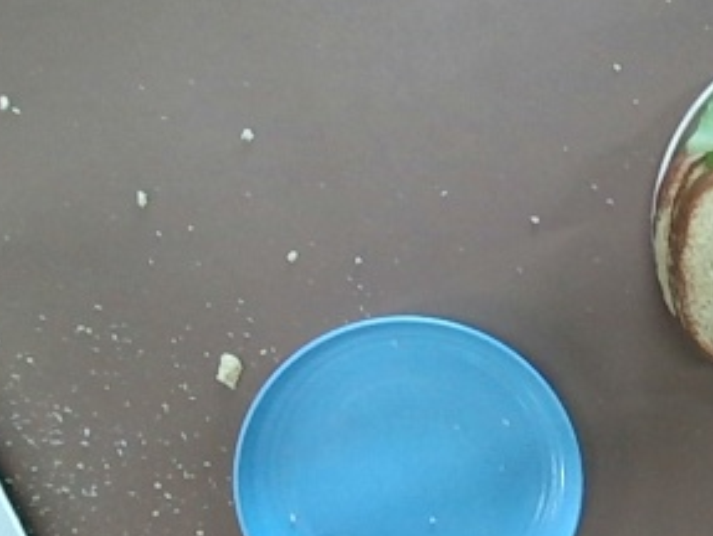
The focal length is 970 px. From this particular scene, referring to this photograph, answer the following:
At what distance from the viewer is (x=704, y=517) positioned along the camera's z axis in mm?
541

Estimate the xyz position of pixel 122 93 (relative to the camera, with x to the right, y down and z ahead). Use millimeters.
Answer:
(-123, -91, 554)

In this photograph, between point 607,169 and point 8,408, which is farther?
point 8,408

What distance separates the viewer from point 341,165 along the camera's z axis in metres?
0.545

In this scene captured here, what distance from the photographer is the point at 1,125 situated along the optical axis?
56.3 cm

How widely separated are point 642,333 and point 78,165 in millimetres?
326

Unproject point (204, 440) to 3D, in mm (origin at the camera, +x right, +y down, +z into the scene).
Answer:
(-87, 101, 570)

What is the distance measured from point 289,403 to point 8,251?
177 mm

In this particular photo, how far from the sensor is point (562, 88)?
20.78 inches

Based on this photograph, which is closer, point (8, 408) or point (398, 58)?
point (398, 58)

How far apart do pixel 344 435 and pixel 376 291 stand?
8.5cm

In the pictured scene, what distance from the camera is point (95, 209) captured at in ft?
1.844

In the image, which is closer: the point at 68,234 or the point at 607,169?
the point at 607,169

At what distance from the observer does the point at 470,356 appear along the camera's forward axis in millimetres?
534

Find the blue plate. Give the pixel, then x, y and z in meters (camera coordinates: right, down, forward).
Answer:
(406, 480), at (0.029, 0.124, 0.554)

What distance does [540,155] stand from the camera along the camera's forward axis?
0.532 m

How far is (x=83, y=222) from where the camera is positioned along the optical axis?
1.849 ft

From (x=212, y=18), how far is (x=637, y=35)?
0.226m
